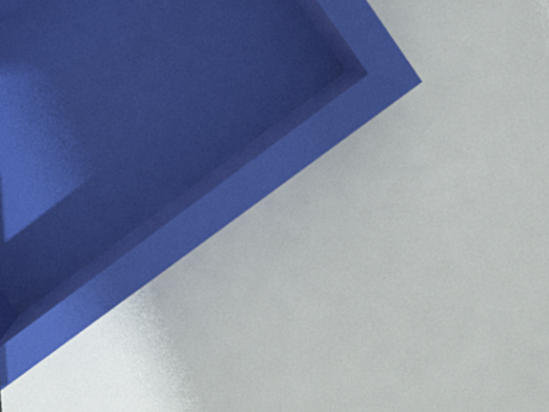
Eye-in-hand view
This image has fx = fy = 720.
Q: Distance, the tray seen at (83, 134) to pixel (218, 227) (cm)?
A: Approx. 3.7 centimeters.
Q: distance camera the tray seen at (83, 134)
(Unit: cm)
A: Approx. 14.2 centimeters.
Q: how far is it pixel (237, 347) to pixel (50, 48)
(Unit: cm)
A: Approx. 7.4 centimeters.
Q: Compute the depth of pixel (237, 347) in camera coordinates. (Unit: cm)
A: Approx. 15.7 centimeters.
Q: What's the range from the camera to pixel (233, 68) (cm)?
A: Approx. 14.2 centimeters.
